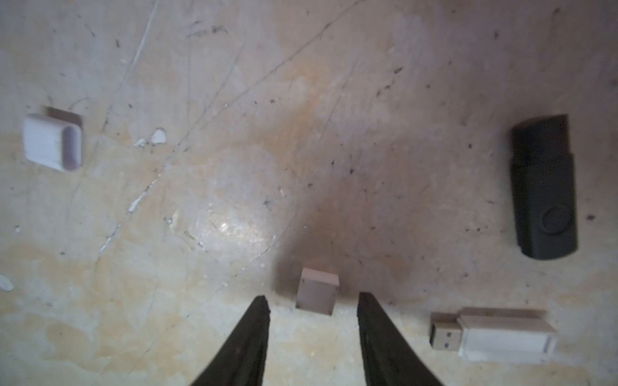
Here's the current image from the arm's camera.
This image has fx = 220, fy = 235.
### For the white usb drive at pixel <492, 337>, what's the left/right correction for the gripper? Give it in m. Round it.
right by 0.09

### What's the lateral misalignment of the black swivel drive at pixel <544, 190> relative to the jaws? Give it in m. Round it.
right by 0.09

### what is distance of the small pale cover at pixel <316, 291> to the camera
Give it in m. Round it. Number only.
0.10

